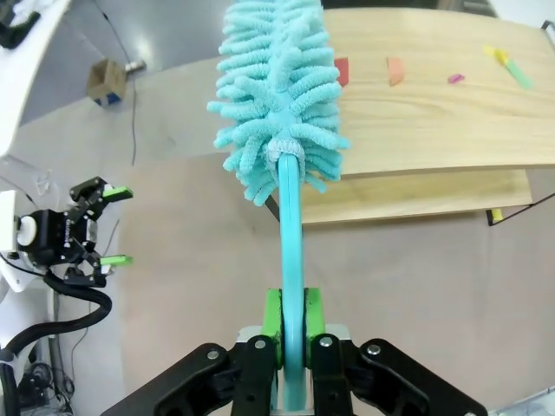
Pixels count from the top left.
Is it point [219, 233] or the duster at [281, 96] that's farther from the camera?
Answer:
point [219, 233]
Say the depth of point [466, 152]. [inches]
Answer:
8.5in
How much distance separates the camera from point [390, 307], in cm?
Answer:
50.9cm
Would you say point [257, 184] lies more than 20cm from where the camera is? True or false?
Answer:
false
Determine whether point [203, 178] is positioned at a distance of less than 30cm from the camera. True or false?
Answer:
false
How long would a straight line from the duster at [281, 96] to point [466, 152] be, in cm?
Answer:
17.2cm
